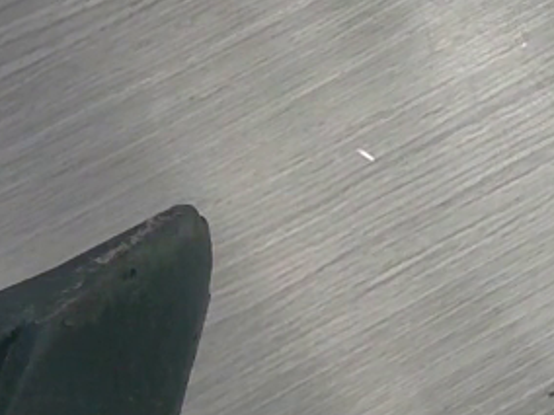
Camera-to-spot at pixel (445, 16) range, in centimeters?
Answer:
approx. 31.1 centimeters
Depth reading at the spot at pixel (332, 73), in centimeters?
Answer:
approx. 32.1 centimeters
How much distance lies between the spot at pixel (264, 320) and the spot at pixel (445, 16), point to point, in centimeters?
Answer:
approx. 14.3 centimeters
What's the length of the vector from the spot at pixel (32, 250) to the spot at pixel (279, 84), in centimeters?
Answer:
approx. 11.3 centimeters
distance from camera to the spot at pixel (32, 250), in centimeters?
Answer:
approx. 35.1 centimeters
